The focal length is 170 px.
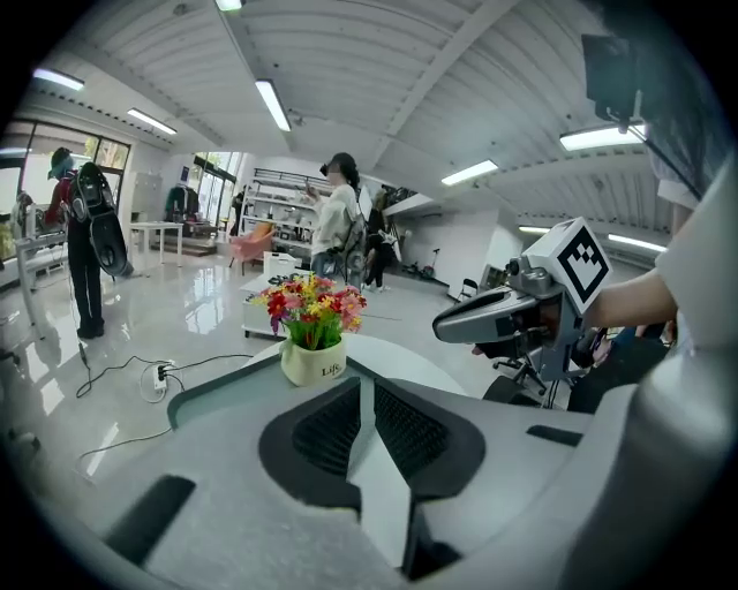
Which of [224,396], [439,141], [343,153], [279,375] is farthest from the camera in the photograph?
[439,141]

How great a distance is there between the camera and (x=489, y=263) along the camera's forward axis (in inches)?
160.06

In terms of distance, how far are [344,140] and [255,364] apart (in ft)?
12.771

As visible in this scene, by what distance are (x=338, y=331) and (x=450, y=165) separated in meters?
3.808

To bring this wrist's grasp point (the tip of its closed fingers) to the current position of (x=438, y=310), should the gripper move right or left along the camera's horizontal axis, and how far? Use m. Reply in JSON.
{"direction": "right", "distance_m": 1.481}

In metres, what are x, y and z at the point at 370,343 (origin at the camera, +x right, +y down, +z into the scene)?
(0.003, 0.146, 0.496)

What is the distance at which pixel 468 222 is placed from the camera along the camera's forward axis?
457.2 centimetres

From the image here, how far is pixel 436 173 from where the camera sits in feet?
10.526

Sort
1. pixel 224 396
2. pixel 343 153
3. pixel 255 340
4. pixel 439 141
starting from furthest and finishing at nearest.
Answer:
pixel 439 141, pixel 255 340, pixel 343 153, pixel 224 396

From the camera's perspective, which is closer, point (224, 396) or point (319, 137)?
point (224, 396)

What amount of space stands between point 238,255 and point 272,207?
4.752 ft

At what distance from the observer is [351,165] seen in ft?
3.509

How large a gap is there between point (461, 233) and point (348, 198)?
4966 mm

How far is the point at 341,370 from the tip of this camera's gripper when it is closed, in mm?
251

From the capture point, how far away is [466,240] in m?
4.665

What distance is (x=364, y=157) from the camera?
3218 millimetres

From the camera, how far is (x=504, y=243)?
3.969 meters

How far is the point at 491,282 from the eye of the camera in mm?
4187

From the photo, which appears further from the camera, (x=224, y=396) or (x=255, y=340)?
(x=255, y=340)

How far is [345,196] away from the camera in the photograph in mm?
1018

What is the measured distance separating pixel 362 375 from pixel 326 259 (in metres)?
0.937

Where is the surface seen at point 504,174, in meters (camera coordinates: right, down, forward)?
(2.423, -2.156, 2.296)

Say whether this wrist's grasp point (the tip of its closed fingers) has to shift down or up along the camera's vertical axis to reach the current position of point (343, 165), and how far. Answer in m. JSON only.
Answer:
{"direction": "up", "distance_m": 0.958}

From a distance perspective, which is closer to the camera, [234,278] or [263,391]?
[263,391]

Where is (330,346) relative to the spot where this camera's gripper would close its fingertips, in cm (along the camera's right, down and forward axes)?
(-7.9, 4.1, 19.1)

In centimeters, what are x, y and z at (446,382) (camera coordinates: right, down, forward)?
(19.4, 22.2, 39.1)

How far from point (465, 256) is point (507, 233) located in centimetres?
137.6
